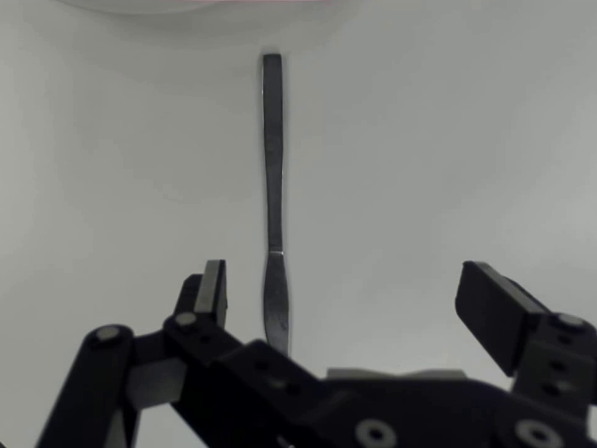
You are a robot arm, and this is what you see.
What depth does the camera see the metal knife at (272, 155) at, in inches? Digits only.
9.4

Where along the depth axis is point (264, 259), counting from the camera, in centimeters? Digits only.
26.7

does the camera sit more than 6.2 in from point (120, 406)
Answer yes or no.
No.

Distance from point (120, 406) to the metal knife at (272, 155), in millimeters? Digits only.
174

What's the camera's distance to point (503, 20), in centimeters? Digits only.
21.5

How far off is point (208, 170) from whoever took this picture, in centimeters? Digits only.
24.4

